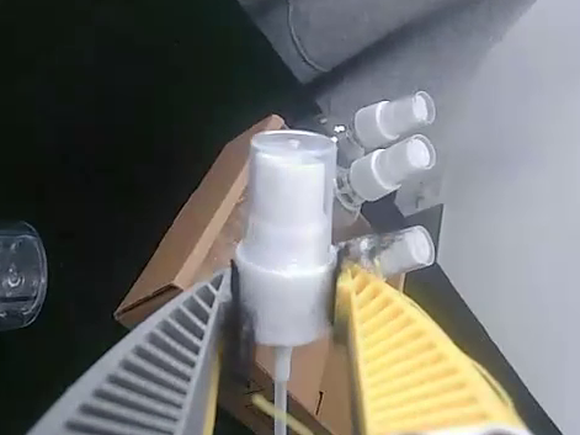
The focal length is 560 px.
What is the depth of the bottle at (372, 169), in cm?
28.7
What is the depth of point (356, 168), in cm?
28.8
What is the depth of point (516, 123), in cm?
132.3
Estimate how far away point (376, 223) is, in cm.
52.9
